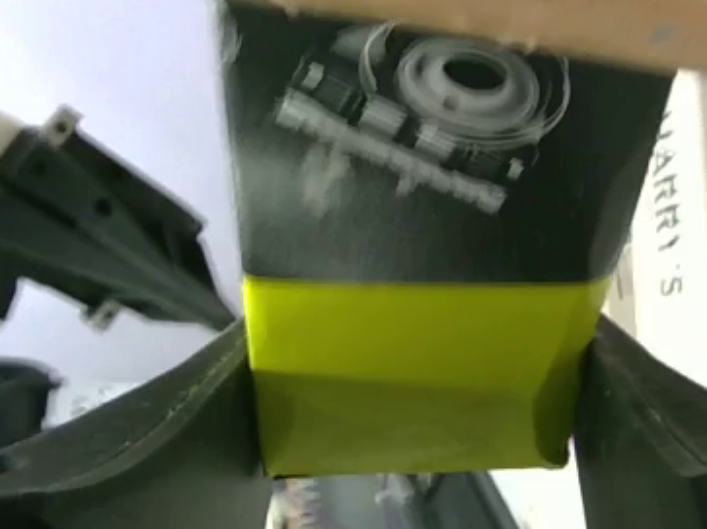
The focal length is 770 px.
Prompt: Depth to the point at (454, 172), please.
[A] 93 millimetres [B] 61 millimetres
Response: A

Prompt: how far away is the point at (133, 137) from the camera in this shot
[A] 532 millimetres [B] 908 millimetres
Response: B

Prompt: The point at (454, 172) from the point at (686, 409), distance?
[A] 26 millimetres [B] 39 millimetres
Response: B

